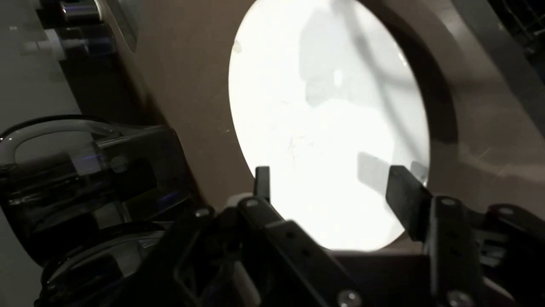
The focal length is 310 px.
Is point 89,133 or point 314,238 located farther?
point 89,133

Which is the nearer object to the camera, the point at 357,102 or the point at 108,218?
the point at 357,102

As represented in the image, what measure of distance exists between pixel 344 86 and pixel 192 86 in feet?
0.93

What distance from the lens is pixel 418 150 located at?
0.555 feet

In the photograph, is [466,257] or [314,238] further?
[314,238]

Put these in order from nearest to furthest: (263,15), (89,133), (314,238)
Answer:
(263,15) → (314,238) → (89,133)

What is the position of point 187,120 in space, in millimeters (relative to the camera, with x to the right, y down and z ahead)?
(-137, -52, 491)

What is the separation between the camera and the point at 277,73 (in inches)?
10.02

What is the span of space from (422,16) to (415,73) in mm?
30

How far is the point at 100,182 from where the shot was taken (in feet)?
1.66

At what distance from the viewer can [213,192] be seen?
19.90 inches

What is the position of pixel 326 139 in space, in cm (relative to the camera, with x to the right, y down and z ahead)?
(3.9, -1.1, 23.5)

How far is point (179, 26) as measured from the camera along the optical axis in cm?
40.2

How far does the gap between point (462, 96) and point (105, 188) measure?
1.695 feet

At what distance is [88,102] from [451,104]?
0.72m

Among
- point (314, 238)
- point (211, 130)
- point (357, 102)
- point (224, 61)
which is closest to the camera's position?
point (357, 102)

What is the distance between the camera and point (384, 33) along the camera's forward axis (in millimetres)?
165

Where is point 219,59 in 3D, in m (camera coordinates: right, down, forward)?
(-0.061, -0.106, 0.350)

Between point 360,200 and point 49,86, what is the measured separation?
28.19 inches

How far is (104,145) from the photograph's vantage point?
19.84 inches

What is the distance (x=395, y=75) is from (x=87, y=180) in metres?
0.49

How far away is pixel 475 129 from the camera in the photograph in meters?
0.17

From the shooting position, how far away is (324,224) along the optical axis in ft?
0.86
